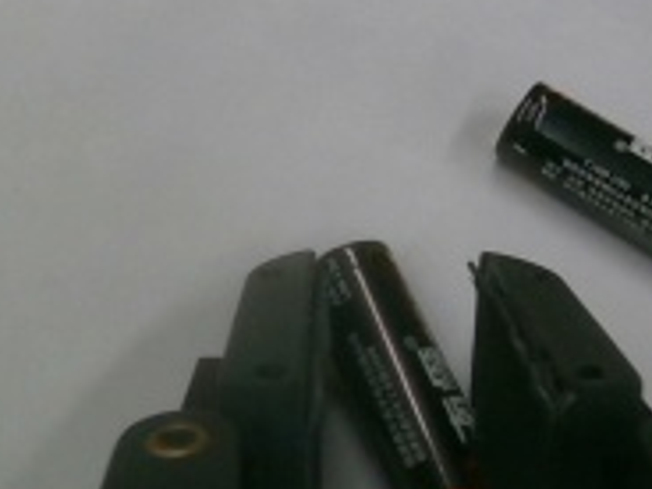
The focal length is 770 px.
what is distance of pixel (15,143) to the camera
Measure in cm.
12.9 cm
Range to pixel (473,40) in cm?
15.0 cm
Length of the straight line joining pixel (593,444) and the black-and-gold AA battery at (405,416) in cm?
2.8 cm
